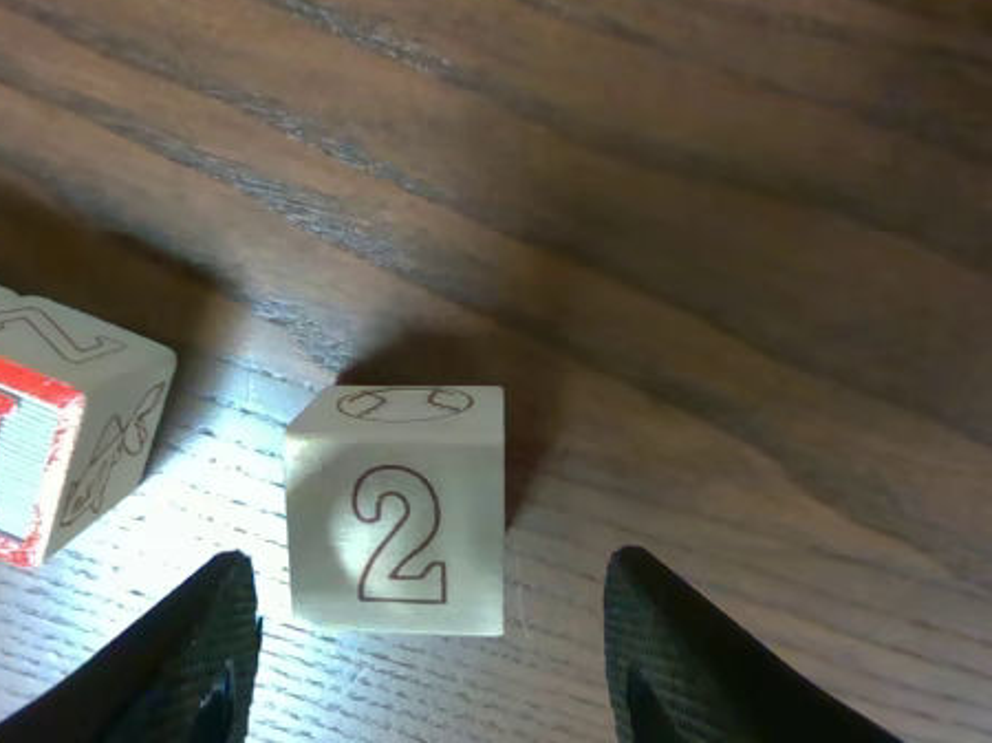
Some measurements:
The gripper lines up with the pale wooden cube near (27, 386) by moving to the left.
In the image, the block near (395, 448) is, relative to the pale wooden cube near (27, 386), on the right.
The vertical direction in the image that takes the gripper away from the block near (395, 448) is down.
